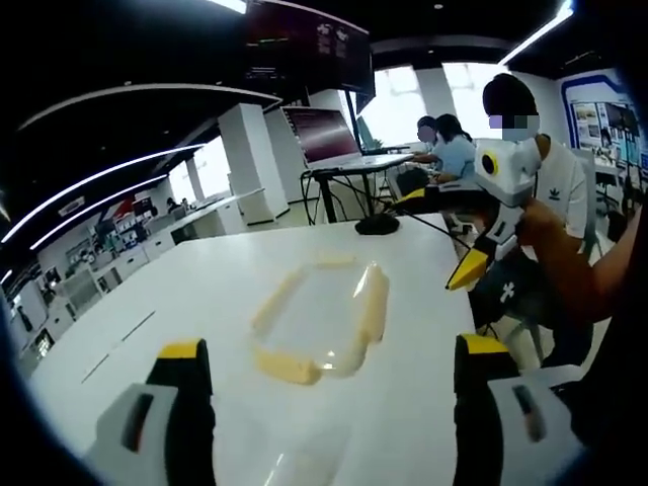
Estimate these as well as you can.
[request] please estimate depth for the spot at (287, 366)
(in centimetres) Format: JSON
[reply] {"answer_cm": 18.6}
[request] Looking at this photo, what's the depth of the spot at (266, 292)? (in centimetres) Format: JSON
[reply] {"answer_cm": 34.5}
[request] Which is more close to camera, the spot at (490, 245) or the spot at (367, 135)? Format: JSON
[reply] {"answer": "spot at (490, 245)"}
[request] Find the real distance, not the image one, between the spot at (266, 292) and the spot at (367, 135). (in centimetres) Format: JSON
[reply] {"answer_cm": 126.2}
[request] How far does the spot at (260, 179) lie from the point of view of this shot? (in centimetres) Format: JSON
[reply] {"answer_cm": 378.8}
